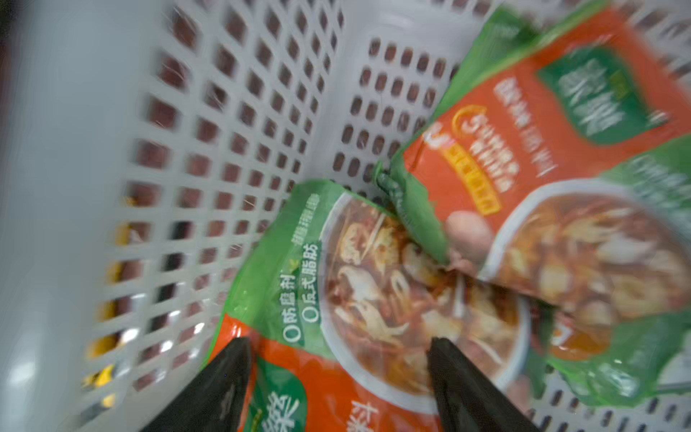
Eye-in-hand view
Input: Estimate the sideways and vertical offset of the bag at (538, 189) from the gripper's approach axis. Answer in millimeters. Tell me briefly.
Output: Shift 84 millimetres right and 50 millimetres up.
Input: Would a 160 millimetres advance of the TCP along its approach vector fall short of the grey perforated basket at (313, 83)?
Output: no
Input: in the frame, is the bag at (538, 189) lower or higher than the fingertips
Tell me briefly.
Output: In the frame, the bag at (538, 189) appears higher than the fingertips.
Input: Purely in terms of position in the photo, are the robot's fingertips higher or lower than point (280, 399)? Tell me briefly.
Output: In the photo, the robot's fingertips appear higher than point (280, 399).
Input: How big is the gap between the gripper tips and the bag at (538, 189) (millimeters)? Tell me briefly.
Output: 103 millimetres, roughly.
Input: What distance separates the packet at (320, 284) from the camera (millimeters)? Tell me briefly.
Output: 107 millimetres, roughly.
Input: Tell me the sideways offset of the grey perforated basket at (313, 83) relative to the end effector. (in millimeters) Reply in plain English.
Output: 15 millimetres left to line up with the grey perforated basket at (313, 83).
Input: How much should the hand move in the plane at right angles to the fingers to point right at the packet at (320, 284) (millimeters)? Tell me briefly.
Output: That's 9 millimetres left and 14 millimetres up.
